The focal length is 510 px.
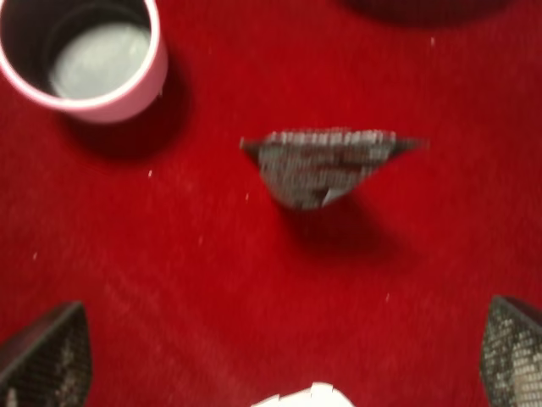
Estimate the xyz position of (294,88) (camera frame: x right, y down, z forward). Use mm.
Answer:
(14, -75, 333)

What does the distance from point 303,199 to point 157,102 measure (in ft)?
0.39

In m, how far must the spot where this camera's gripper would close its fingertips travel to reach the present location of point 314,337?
0.22

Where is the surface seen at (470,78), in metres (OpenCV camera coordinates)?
(0.129, -0.082, 0.340)

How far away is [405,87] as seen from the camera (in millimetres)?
337

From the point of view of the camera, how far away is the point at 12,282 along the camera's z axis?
0.32 meters

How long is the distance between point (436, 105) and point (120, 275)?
0.23 m

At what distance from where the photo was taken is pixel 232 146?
32.9 cm

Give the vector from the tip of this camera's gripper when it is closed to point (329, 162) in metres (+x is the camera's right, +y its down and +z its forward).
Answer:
(0.023, -0.049, 0.110)

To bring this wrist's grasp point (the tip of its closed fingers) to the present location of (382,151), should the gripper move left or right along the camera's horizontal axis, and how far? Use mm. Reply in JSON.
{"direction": "right", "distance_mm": 45}

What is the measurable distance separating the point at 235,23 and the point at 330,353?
8.59 inches

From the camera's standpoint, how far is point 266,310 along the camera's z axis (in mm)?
327

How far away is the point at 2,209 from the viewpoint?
0.32m

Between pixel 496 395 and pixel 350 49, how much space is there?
0.26 metres

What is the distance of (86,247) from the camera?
1.058 ft

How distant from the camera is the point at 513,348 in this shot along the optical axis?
4.50 inches

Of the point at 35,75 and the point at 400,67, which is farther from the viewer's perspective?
the point at 400,67

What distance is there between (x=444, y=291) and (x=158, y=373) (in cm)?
18.8

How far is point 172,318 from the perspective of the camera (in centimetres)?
32.4

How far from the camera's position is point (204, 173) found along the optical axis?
0.33 metres

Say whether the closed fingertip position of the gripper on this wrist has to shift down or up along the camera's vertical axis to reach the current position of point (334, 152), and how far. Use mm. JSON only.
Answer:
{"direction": "up", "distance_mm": 52}

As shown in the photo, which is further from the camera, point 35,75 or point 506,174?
point 506,174

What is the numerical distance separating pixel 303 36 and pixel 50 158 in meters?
0.18

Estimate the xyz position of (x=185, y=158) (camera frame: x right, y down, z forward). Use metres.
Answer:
(-0.055, -0.029, 0.327)
